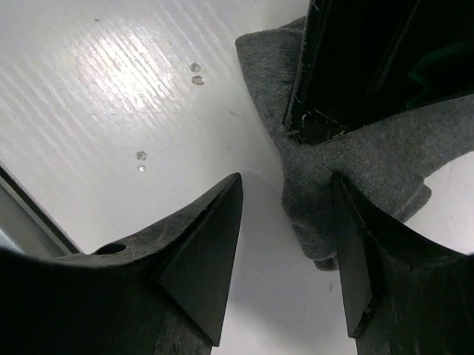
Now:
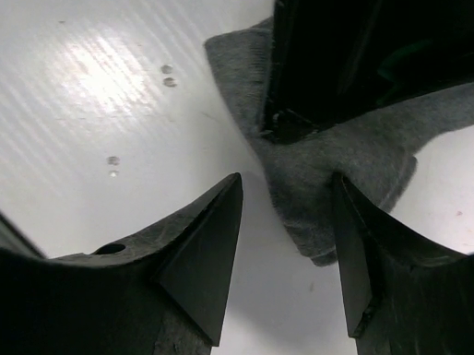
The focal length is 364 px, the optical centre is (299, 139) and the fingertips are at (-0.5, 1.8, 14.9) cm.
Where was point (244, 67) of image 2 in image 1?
[274, 67]
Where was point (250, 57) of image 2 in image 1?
[280, 57]
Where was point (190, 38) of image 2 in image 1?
[219, 37]
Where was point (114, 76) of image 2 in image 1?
[145, 73]
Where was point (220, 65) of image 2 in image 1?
[250, 64]
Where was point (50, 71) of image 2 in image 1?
[84, 67]
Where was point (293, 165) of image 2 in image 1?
[312, 165]
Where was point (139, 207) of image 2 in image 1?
[165, 201]
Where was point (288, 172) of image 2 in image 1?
[304, 172]
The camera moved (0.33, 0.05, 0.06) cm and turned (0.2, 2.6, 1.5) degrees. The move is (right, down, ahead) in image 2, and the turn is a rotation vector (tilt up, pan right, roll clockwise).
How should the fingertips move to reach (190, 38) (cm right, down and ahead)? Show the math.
In image 1: (219, 37)
Lens distortion: small
Corrected for the turn = (219, 37) rotated by (-0.2, -2.6, -1.5) degrees = (199, 40)
Shift in x = 199 - 190 = 9 px, too small to triangulate
Depth by eye ≈ 14.4 cm
Right of the camera = (x - centre x) × depth / focal length = (190 - 299) × 14.4 / 364 = -4.3 cm
Down from the camera = (y - centre y) × depth / focal length = (38 - 139) × 14.4 / 364 = -4.0 cm
From the fingertips = (right, down, depth) - fingertips = (-4.3, -4.0, 14.4) - (-0.5, 1.8, 14.9) = (-3.8, -5.8, -0.5) cm
If I closed now, would that point be between the fingertips? no
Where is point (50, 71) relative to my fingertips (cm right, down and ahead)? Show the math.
In image 1: (84, 67)
Lens distortion: small
Corrected for the turn = (84, 67) rotated by (-0.2, -2.6, -1.5) degrees = (59, 72)
Shift in x = 59 - 50 = 9 px, too small to triangulate
Depth by eye ≈ 13.6 cm
Right of the camera = (x - centre x) × depth / focal length = (50 - 299) × 13.6 / 364 = -9.3 cm
Down from the camera = (y - centre y) × depth / focal length = (71 - 139) × 13.6 / 364 = -2.5 cm
From the fingertips = (right, down, depth) - fingertips = (-9.3, -2.5, 13.6) - (-0.5, 1.8, 14.9) = (-8.8, -4.3, -1.3) cm
If I closed now, would that point be between the fingertips? no
